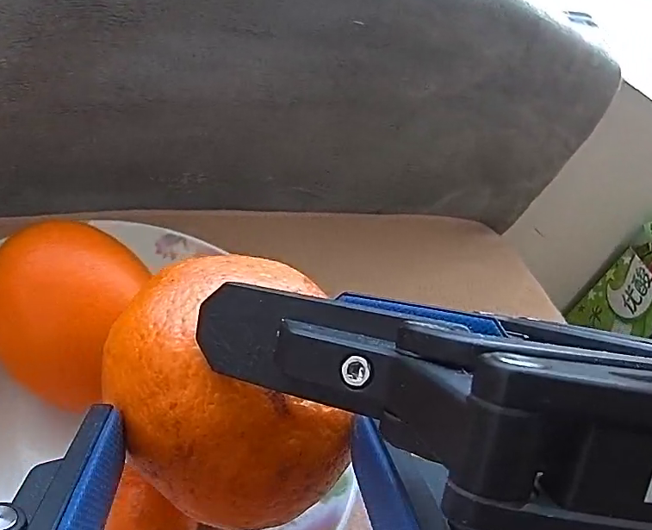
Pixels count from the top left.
[INFO] camera range to the point at 333,55: 23.8 cm
[INFO] depth reading for the point at 265,155: 27.0 cm
[INFO] viewer distance to the point at 312,158: 28.9 cm
[INFO] depth of the point at 647,475: 4.7 cm
[INFO] measured distance the point at 245,324 to the point at 312,158: 20.1 cm
[INFO] range the point at 265,155 to the point at 647,475: 24.6 cm
[INFO] the point at 384,404 depth value: 7.8 cm
